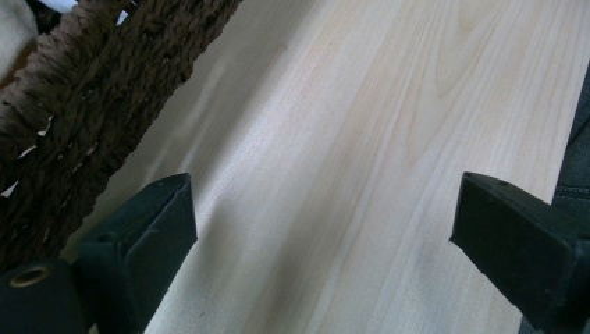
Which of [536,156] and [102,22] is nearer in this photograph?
[102,22]

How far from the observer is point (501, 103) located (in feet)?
0.507

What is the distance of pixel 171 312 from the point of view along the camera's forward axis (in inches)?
4.50

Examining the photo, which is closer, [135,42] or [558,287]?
[558,287]

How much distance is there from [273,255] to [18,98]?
9.3cm

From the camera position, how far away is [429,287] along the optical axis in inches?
5.10

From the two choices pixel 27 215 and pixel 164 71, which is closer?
pixel 27 215

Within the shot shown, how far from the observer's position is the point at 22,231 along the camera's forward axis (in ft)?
0.283

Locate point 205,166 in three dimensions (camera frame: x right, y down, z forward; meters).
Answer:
(-0.038, 0.000, 0.127)

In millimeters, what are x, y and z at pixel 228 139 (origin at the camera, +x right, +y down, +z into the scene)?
(-29, -12, 131)

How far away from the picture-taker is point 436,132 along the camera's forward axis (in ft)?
0.478

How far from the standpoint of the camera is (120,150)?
11.3cm

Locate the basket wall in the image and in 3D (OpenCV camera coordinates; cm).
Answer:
(85, 105), at (-5.9, -1.8, 8.5)

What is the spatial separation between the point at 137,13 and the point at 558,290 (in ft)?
0.403

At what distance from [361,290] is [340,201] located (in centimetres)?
3.8

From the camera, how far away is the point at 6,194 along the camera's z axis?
0.249ft

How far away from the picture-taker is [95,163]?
0.103 m

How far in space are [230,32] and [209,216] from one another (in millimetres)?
86
